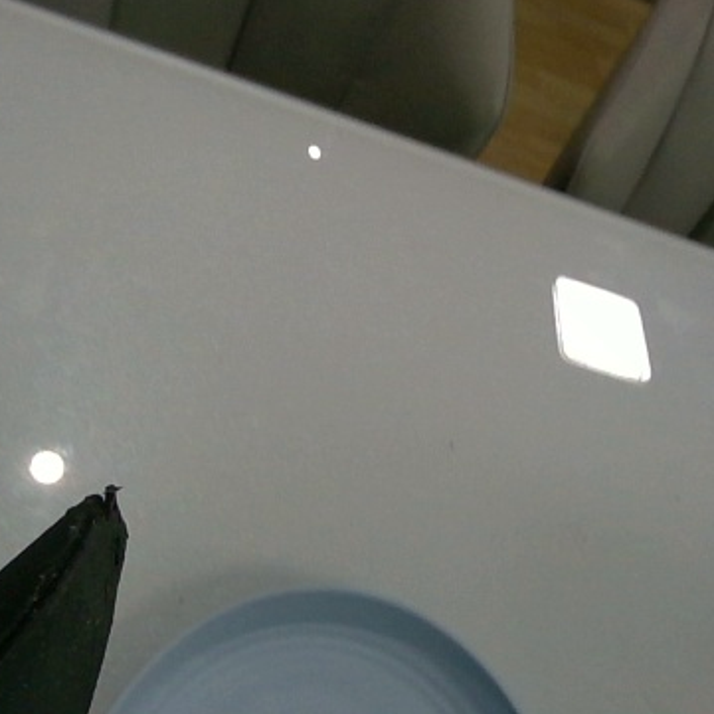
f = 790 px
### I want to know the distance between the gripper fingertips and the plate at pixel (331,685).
Approx. 281 mm.

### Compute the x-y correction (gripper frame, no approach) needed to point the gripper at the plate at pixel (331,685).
17 mm left, then 243 mm down.

